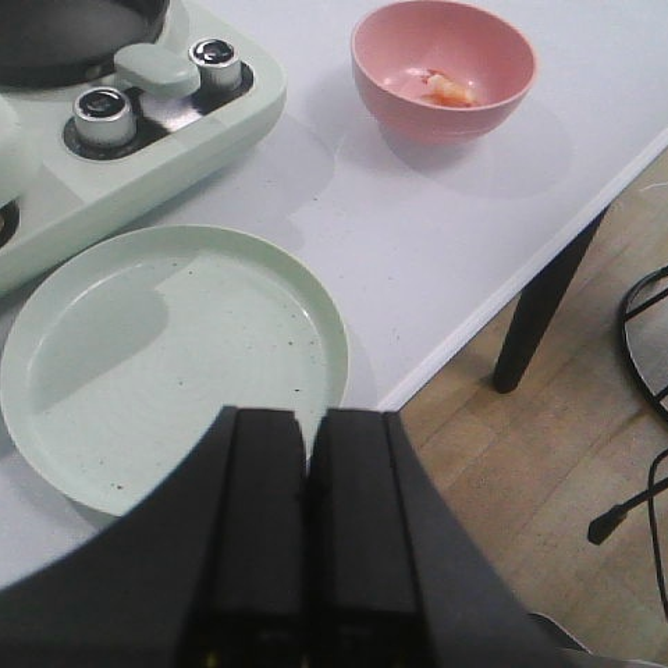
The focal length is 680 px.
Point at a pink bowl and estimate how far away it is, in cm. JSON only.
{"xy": [408, 41], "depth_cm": 53.6}
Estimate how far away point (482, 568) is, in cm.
7.6
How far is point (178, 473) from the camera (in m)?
0.091
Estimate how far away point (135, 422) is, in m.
0.362
